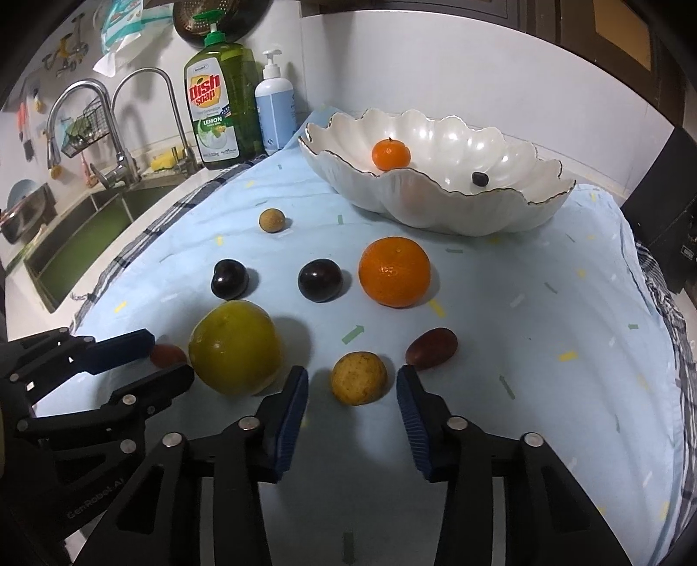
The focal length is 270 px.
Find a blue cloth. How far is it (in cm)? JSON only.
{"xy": [565, 352], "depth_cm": 13.5}
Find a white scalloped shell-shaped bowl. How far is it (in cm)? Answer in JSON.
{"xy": [434, 193], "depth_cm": 15.1}
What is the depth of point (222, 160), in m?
0.364
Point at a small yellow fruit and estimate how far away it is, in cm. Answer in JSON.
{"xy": [359, 376], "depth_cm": 11.6}
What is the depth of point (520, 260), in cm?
19.5
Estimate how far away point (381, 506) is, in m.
0.092
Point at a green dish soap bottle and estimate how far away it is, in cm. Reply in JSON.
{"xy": [231, 119], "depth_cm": 30.8}
